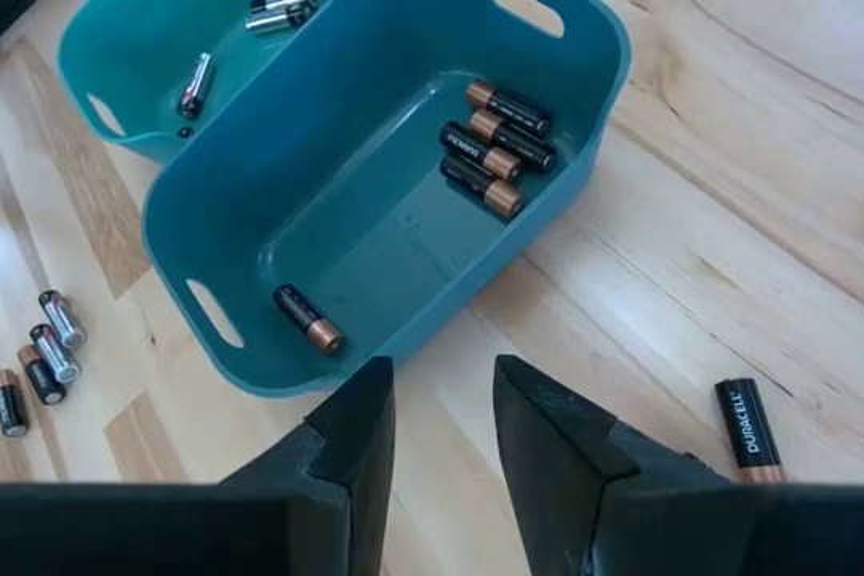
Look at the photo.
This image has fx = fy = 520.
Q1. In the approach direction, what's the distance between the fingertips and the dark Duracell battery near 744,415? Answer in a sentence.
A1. The axial distance from the jaws to the dark Duracell battery near 744,415 is 0.069 m.

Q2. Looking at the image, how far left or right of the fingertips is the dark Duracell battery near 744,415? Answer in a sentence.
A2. The left-right offset of the dark Duracell battery near 744,415 with respect to the end effector is 0.122 m to the right.

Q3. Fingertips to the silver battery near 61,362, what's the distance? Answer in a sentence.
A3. The distance from the fingertips to the silver battery near 61,362 is 0.321 m.

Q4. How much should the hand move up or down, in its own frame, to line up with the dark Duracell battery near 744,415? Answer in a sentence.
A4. In the eye-in-hand camera, the up/down gap between the gripper's aim and the dark Duracell battery near 744,415 is 0.054 m down.

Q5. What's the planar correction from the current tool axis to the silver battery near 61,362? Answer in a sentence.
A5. In gripper coordinates, pointing the fingers straight at the silver battery near 61,362 calls for a shift of 0.226 m to the left and 0.104 m down.

